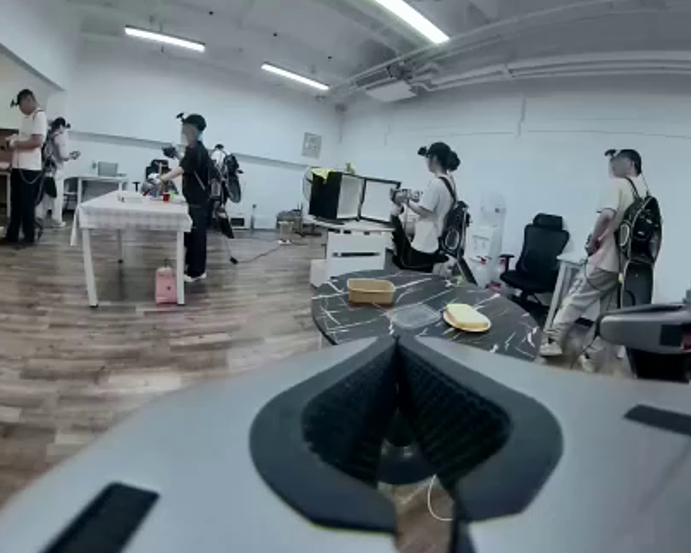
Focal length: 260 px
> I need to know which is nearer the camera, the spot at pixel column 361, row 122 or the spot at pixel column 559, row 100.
the spot at pixel column 559, row 100
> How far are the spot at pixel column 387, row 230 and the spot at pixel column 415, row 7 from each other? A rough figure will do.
approximately 2.1 metres
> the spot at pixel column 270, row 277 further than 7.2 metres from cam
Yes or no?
no
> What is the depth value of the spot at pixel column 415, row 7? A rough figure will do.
approximately 1.4 metres
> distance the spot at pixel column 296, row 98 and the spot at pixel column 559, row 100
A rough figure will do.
approximately 4.9 metres
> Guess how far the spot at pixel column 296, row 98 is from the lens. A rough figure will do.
approximately 4.6 metres
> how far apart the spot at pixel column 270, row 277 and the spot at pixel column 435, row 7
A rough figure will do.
approximately 3.8 metres
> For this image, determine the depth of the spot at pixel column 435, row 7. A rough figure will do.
approximately 1.9 metres
